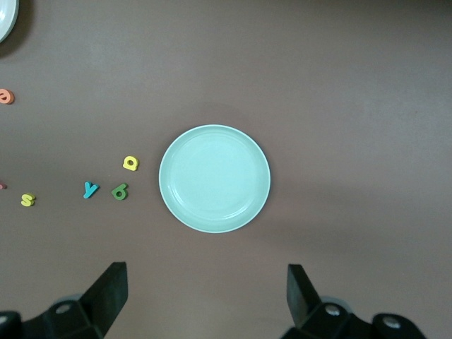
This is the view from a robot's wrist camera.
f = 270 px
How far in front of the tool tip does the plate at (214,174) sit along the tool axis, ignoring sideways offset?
The forward distance from the fingertips along the gripper's pointing direction to the plate at (214,174) is 34.4 centimetres.
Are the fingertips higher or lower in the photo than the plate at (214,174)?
The fingertips are lower in the photo.
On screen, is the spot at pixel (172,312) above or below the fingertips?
In the picture, the spot at pixel (172,312) is below the fingertips.
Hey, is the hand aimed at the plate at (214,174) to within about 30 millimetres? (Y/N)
Y.
